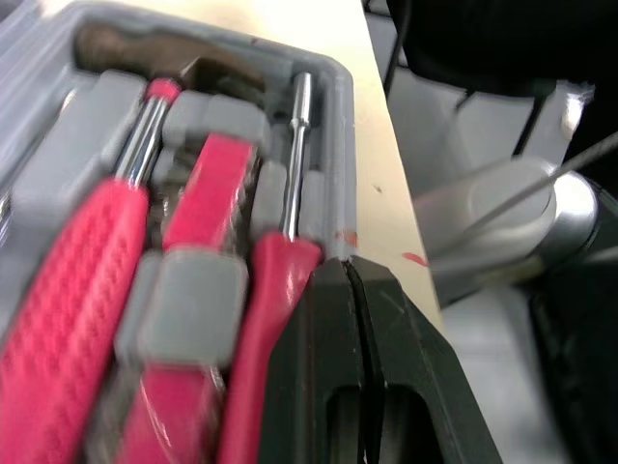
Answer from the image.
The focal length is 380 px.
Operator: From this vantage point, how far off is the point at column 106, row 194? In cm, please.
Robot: 10.6
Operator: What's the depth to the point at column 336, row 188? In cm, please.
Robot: 12.9
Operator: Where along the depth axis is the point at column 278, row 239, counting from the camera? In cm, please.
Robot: 10.9
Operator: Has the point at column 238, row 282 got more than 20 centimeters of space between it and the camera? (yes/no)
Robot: no
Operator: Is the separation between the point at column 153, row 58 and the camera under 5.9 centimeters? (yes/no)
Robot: no
